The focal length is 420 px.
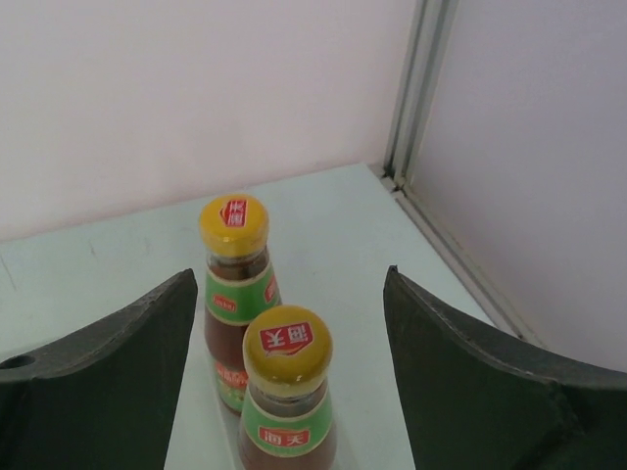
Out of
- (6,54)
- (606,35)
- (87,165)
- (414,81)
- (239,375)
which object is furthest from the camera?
(414,81)

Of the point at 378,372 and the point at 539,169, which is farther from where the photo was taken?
the point at 539,169

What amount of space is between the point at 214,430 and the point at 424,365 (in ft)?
0.84

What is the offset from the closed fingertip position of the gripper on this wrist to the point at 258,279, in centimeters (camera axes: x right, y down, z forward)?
(-2.0, 0.6, 6.8)

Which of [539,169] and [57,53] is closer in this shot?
[57,53]

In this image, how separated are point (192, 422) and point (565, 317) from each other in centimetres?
34.2

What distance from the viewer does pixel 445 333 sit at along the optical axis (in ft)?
0.31

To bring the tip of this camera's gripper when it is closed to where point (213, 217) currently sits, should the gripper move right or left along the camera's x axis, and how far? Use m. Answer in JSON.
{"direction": "left", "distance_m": 0.038}

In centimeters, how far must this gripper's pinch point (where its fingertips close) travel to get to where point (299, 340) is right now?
2.2

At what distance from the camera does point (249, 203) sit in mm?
204

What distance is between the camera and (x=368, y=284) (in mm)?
422

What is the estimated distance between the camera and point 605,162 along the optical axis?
1.073 ft

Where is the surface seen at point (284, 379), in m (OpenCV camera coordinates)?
(-0.010, 0.051, 0.147)

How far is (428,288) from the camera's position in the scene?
16.64 inches

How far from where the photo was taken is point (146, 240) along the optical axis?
0.45m

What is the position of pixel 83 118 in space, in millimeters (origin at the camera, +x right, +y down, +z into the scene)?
(-218, -110, 388)

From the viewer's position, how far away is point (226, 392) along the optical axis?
28.8 cm

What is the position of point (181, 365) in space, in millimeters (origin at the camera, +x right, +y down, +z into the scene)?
(-41, 41, 130)

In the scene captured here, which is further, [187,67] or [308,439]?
[187,67]

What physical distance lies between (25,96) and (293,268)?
0.29 m

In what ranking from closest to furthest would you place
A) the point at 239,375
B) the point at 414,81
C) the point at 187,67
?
1. the point at 239,375
2. the point at 187,67
3. the point at 414,81

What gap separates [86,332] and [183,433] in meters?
0.26

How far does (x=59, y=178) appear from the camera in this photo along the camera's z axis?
417 millimetres

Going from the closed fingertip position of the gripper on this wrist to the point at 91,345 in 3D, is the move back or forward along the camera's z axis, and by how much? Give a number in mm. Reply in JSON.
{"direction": "back", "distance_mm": 67}

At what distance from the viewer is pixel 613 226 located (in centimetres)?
33.4

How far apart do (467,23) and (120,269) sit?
42.0 cm

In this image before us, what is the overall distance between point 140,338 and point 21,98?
369 mm
